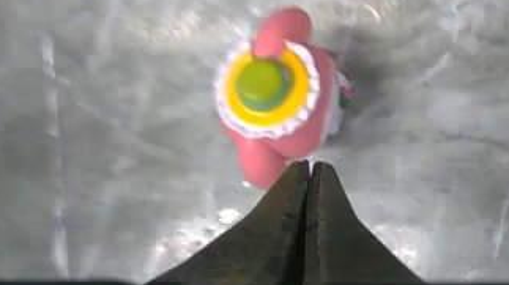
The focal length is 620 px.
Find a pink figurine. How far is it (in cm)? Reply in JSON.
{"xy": [282, 93], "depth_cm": 18.8}
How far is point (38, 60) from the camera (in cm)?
27.9
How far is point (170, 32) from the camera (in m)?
0.26
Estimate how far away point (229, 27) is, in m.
0.25
